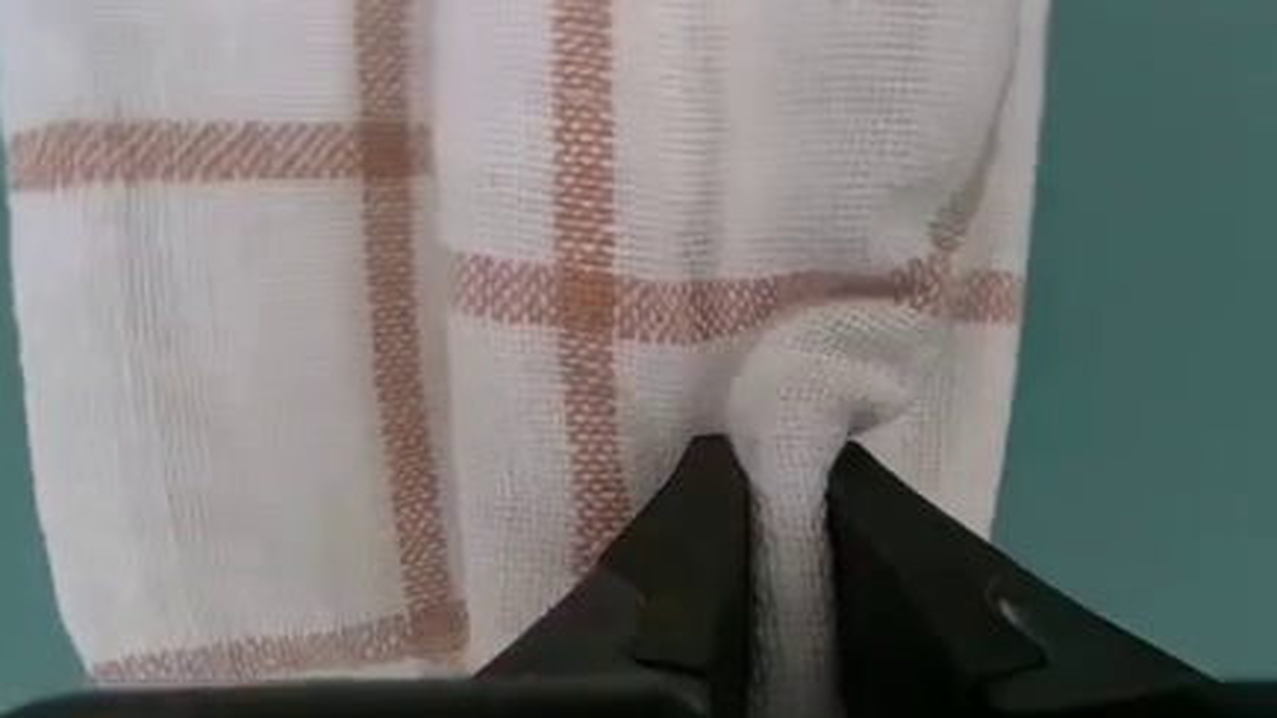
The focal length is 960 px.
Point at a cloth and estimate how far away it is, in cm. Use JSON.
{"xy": [522, 83], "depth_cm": 11.1}
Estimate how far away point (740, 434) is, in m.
0.10
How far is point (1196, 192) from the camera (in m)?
0.14
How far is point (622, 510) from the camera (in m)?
0.11
